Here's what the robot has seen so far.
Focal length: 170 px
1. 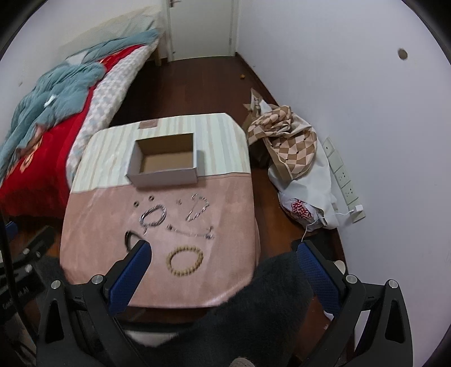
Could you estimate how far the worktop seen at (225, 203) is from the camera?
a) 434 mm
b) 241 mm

a) 434 mm

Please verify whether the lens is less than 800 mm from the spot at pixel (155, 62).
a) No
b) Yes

a) No

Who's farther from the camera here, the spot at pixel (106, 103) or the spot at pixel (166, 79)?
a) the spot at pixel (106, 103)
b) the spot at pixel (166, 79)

b) the spot at pixel (166, 79)

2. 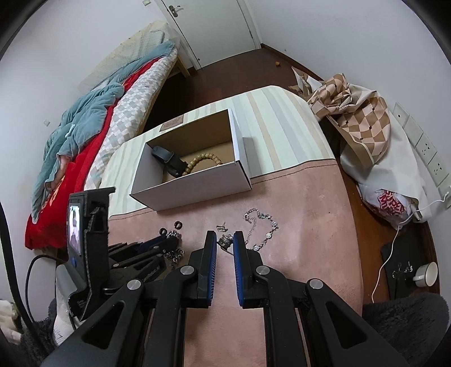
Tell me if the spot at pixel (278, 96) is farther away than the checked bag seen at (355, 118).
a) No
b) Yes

a) No

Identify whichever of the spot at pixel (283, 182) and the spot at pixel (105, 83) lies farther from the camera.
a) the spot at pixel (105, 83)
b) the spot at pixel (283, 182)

a) the spot at pixel (105, 83)

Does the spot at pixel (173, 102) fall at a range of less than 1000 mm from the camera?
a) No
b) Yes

a) No

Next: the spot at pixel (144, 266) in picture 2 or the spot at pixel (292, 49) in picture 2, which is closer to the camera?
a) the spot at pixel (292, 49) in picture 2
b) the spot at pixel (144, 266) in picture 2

b) the spot at pixel (144, 266) in picture 2

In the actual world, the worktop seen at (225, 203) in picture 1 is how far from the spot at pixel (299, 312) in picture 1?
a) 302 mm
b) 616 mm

a) 302 mm

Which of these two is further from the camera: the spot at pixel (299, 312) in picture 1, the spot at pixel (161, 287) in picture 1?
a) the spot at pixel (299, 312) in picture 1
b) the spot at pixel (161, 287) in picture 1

b) the spot at pixel (161, 287) in picture 1

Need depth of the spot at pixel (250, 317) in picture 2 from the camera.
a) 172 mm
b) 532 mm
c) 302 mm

a) 172 mm

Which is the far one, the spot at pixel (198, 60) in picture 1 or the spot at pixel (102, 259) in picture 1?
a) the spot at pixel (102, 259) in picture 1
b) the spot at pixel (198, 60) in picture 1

b) the spot at pixel (198, 60) in picture 1

